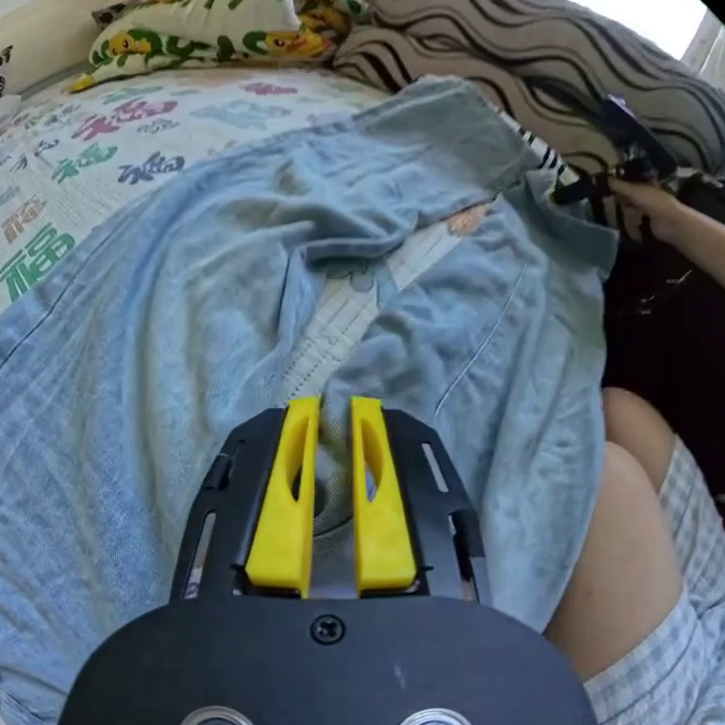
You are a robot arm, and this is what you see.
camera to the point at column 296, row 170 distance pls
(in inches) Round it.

~12 in.

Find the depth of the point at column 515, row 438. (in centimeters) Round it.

~21 cm.

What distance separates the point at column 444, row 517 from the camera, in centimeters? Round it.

~7 cm.

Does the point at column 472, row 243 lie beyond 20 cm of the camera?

Yes.

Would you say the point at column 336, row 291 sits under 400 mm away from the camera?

Yes.

